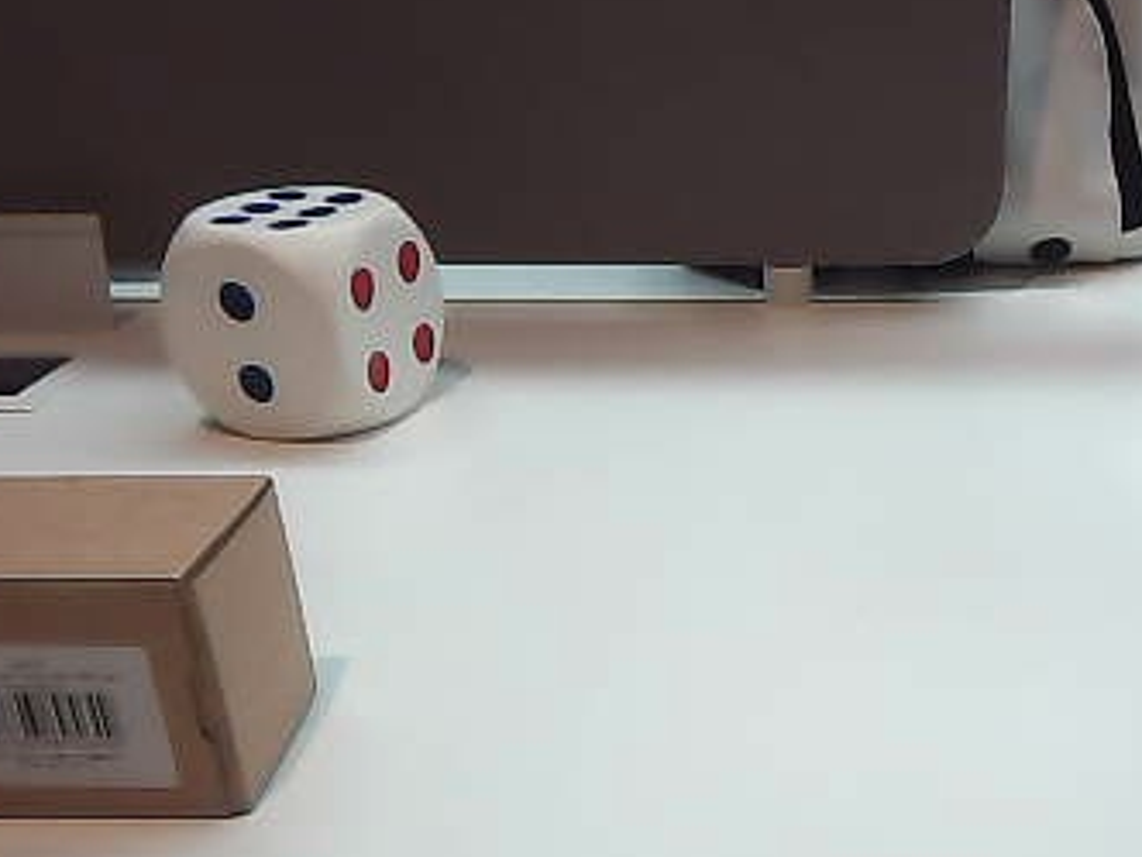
(1) Is the width of the large white die larger than 200 mm?
[1] No
[2] Yes
Solution: [1] No
(2) Which vertical direction in the frame gets the box at (36, 645) over to the large white die?
[1] down
[2] up
Solution: [2] up
(3) Which is it for the box at (36, 645) to reach the large white die: farther from the camera, or closer to it?
[1] closer
[2] farther
Solution: [2] farther
